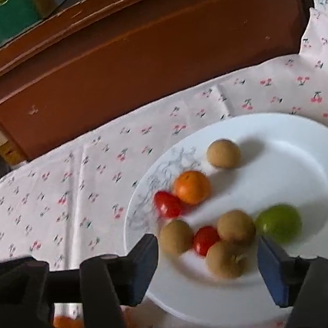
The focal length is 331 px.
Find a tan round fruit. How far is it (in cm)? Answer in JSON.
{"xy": [223, 153], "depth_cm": 28.8}
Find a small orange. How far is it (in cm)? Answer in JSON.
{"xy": [192, 187], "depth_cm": 27.6}
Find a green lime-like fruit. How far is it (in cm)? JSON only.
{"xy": [278, 223], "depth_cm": 22.0}
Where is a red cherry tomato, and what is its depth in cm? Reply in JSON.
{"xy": [166, 204], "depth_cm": 27.9}
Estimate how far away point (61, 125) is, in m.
0.421
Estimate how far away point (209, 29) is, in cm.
36.8
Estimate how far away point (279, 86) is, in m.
0.368
